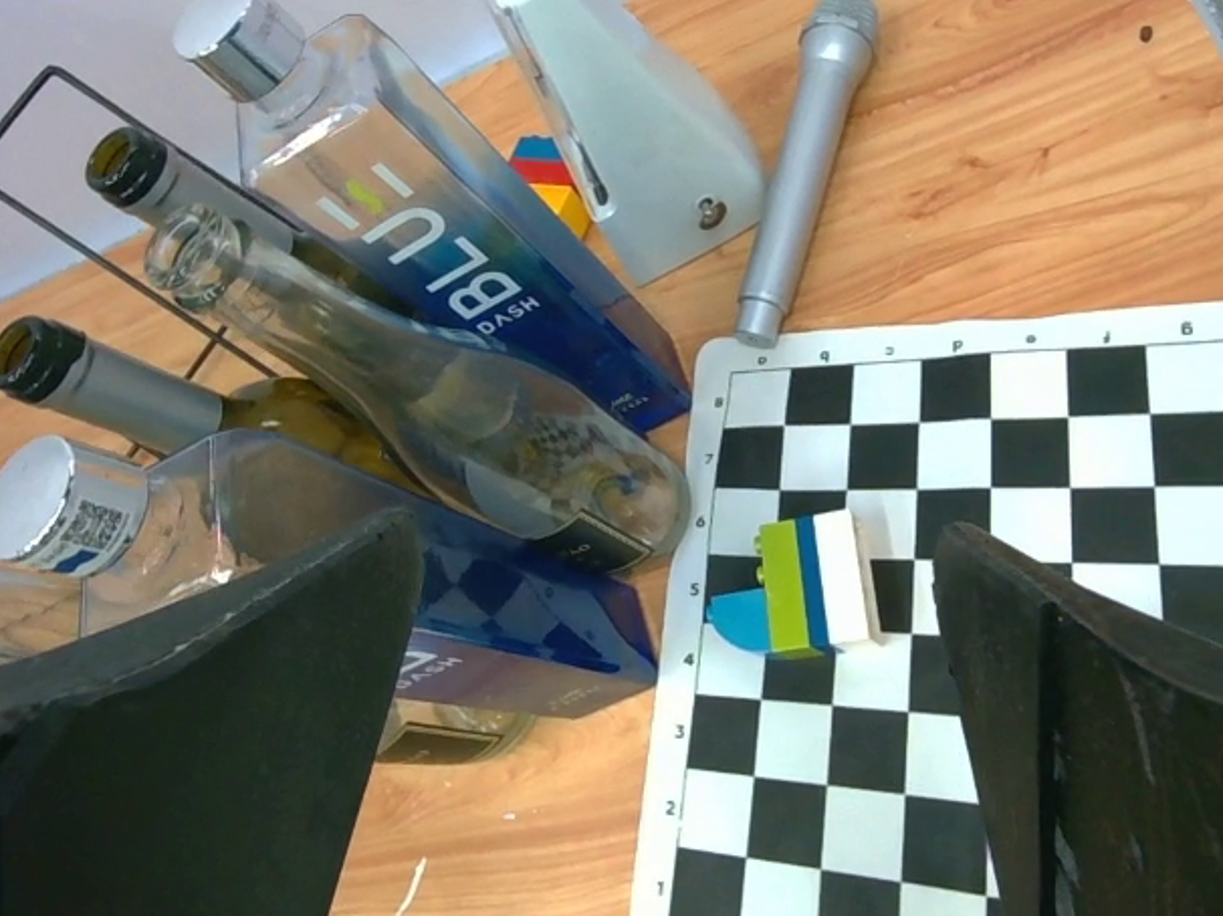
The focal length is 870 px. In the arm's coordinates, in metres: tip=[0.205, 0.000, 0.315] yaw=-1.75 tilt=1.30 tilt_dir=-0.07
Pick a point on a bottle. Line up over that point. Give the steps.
Bottle: at (368, 158)
Going straight down, the gripper lands at: (930, 697)
Offset right in the picture ~ -0.139 m
Offset up in the picture ~ 0.161 m
Picture right, in the arm's axes = (cos(yaw), sin(yaw)) = (cos(-1.75), sin(-1.75)) = (-0.178, -0.984)
Picture up, in the arm's axes = (-sin(yaw), cos(yaw)) = (0.984, -0.178)
Move = offset right * picture right + offset up * picture up = -0.139 * (-0.178, -0.984) + 0.161 * (0.984, -0.178) = (0.183, 0.108) m
Target = tip + move = (0.205, 0.000) + (0.183, 0.108) = (0.388, 0.108) m
Distance to move = sqrt(0.183**2 + 0.108**2) = 0.212 m
Lined up before the move (within 0.02 m)? 0.212 >= 0.02, so no
